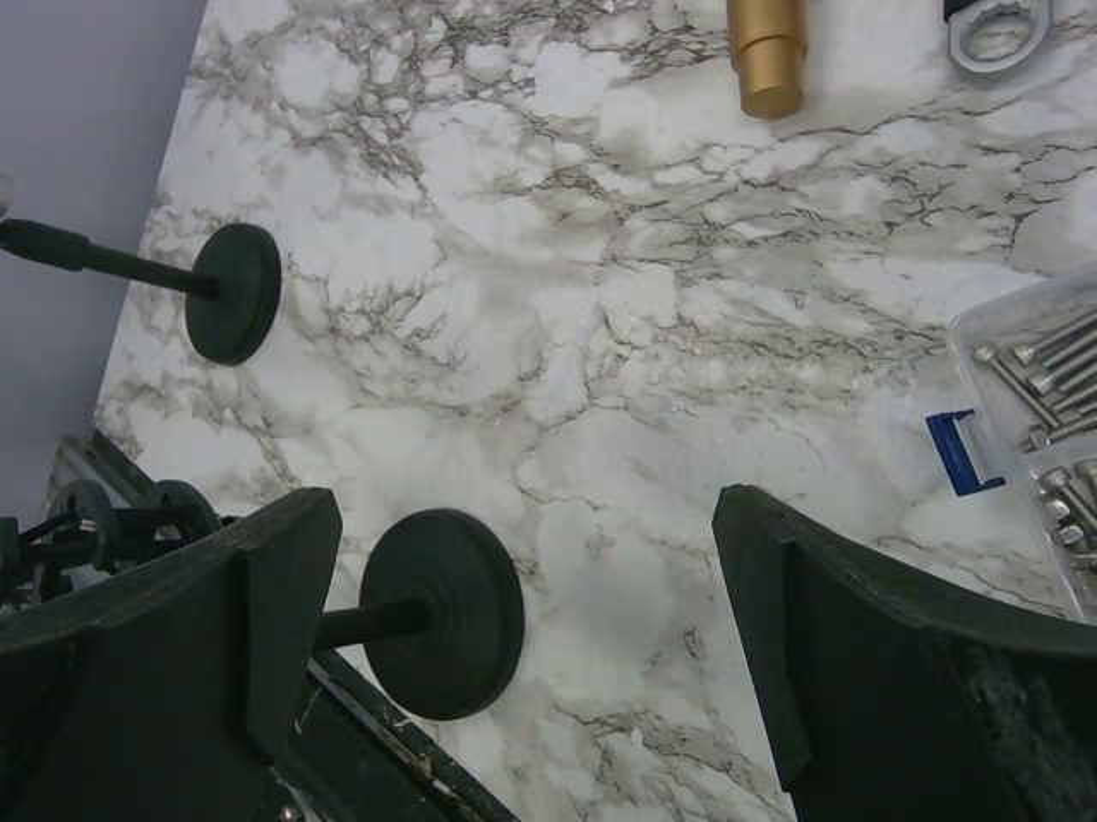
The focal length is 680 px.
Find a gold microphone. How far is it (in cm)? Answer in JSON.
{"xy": [767, 29], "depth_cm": 26.7}
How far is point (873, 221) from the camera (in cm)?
26.3
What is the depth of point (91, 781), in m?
0.07
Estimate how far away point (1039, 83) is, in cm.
23.6
